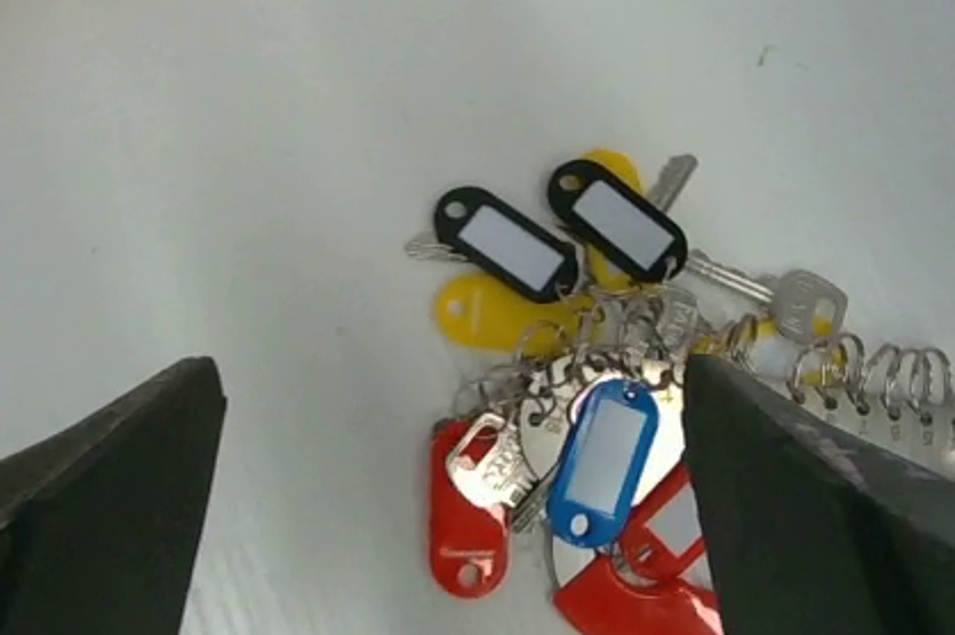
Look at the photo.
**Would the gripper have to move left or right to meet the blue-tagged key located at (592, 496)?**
right

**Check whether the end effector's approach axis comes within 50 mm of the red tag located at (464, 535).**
no

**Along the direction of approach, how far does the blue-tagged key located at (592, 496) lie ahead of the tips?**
about 26 mm

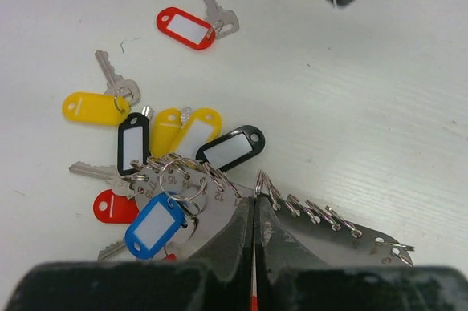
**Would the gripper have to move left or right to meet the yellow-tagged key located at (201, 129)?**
left

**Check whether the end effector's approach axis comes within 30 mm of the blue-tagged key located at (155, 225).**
no

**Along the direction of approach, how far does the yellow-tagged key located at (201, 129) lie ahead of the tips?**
about 72 mm

